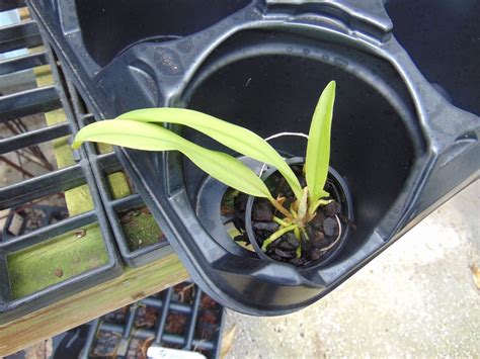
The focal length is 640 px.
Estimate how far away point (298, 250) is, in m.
0.373
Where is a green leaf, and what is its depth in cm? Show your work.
Pixel: (177, 143)
Opposite edges: (90, 124), (270, 195)
Apparent span = √((270 - 90)² + (195 - 124)²) = 193 px
Actual span ≈ 9.3 cm
Distance = focal length · actual span / apparent span = 640 · 9.3 / 193 = 30.8 cm
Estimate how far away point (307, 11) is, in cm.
33.8
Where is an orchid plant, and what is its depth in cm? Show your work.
Pixel: (228, 164)
Opposite edges: (86, 125), (325, 178)
Apparent span = √((325 - 86)² + (178 - 125)²) = 245 px
Actual span ≈ 12.0 cm
Distance = focal length · actual span / apparent span = 640 · 12.0 / 245 = 31.3 cm
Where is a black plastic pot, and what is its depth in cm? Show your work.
Pixel: (335, 194)
Opposite edges: (249, 239), (351, 203)
Apparent span = √((351 - 249)² + (239 - 203)²) = 108 px
Actual span ≈ 6.6 cm
Distance = focal length · actual span / apparent span = 640 · 6.6 / 108 = 39.1 cm
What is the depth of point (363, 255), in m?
0.316
